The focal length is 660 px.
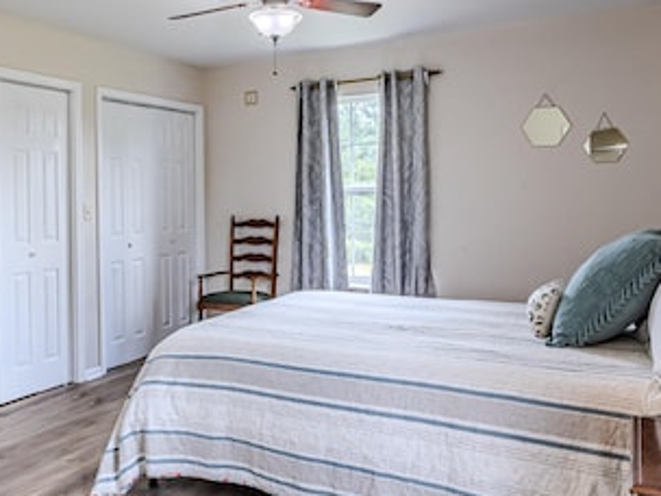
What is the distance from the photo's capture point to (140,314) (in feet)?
16.2

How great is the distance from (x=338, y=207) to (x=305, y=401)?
268cm

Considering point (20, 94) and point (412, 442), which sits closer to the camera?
point (412, 442)

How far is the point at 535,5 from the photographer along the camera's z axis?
4.12m

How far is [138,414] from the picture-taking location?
2748 mm

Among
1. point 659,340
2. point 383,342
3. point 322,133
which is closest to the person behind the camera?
point 659,340

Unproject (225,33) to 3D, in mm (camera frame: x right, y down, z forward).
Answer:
(-714, -1437, 4292)

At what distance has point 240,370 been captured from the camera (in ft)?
8.69

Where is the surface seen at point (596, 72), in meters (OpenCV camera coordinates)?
(1.60, -1.10, 4.38)

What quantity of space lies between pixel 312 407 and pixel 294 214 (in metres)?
2.80

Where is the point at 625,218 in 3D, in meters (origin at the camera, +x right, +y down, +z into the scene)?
(1.75, -0.20, 4.41)

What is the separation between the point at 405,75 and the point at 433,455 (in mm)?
3080

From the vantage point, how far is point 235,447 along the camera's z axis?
8.70 feet

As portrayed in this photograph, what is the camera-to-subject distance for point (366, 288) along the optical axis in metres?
5.10

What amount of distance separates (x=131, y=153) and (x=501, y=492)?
11.6ft

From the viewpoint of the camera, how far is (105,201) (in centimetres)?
449

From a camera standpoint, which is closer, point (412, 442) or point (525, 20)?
point (412, 442)

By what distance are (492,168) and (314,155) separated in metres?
1.26

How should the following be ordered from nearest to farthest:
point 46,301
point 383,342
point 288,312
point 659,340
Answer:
point 659,340, point 383,342, point 288,312, point 46,301

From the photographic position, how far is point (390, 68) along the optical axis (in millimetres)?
4841

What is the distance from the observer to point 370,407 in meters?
2.43

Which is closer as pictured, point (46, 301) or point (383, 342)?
point (383, 342)

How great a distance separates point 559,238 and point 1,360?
358cm
